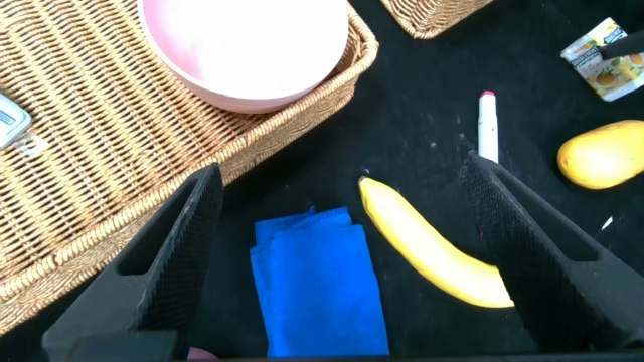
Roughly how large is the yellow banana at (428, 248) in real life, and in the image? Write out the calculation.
Actual span ≈ 15.1 cm
Edge pixels: (361, 197), (505, 306)
Span in pixels = √((505 - 361)² + (306 - 197)²) = 181 px
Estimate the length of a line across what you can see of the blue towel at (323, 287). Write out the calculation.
Actual span ≈ 9.1 cm
Edge pixels: (259, 299), (375, 279)
Span in pixels = √((375 - 259)² + (299 - 279)²) = 118 px
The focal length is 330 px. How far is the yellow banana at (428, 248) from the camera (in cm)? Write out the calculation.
Distance = focal length · actual span / span in pixels = 330 · 15.1 / 181 = 27.5 cm
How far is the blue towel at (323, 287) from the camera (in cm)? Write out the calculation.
Distance = focal length · actual span / span in pixels = 330 · 9.1 / 118 = 25.4 cm
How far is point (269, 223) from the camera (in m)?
0.26
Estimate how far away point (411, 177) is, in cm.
31.1
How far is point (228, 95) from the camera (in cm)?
21.4
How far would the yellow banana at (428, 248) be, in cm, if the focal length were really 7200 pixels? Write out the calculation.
Distance = focal length · actual span / span in pixels = 7200 · 15.1 / 181 = 600.7 cm
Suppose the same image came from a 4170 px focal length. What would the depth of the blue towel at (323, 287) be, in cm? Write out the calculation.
Distance = focal length · actual span / span in pixels = 4170 · 9.1 / 118 = 321.6 cm
